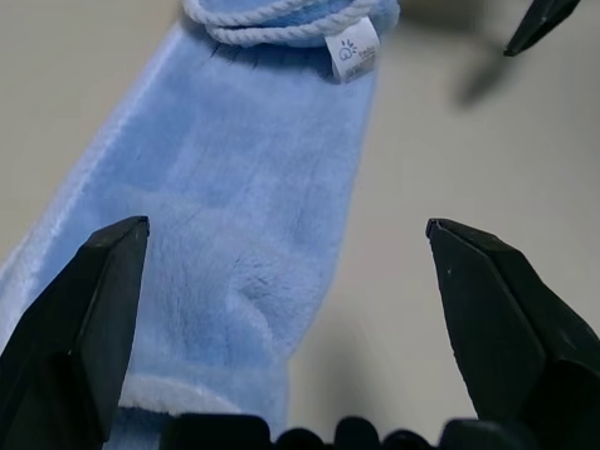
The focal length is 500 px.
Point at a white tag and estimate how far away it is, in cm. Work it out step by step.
Pixel: (355, 47)
Opposite edges: (332, 61), (377, 38)
Span in the image = sqrt((377 - 332)**2 + (61 - 38)**2) = 51 px
True span ~ 2.3 cm
Distance from the camera = focal length * true span / span in the image = 500 * 2.3 / 51 = 22.5 cm
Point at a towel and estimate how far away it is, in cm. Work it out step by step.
Pixel: (232, 143)
Opposite edges: (94, 137), (330, 282)
Span in the image = sqrt((330 - 94)**2 + (282 - 137)**2) = 277 px
True span ~ 11.4 cm
Distance from the camera = focal length * true span / span in the image = 500 * 11.4 / 277 = 20.6 cm
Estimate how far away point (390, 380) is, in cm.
16.2
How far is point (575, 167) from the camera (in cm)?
21.8
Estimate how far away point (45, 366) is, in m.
0.071
